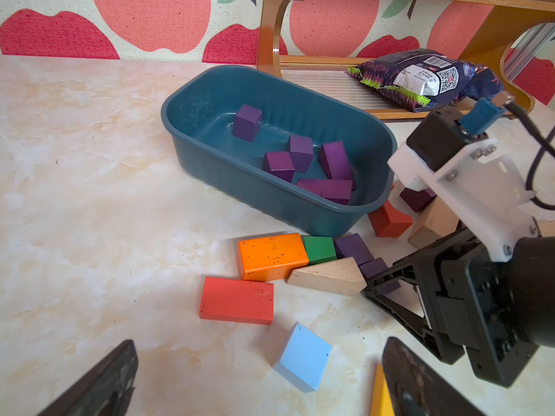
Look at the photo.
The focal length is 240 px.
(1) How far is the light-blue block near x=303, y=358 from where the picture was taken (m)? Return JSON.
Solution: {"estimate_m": 0.169}
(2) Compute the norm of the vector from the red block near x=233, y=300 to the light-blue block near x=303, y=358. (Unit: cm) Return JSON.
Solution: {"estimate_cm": 6.6}
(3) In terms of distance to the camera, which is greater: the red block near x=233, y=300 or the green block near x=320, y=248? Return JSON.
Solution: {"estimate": "green block"}
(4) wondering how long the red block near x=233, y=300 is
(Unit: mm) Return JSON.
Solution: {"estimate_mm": 58}
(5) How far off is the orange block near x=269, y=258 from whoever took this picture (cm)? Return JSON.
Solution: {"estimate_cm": 20.9}
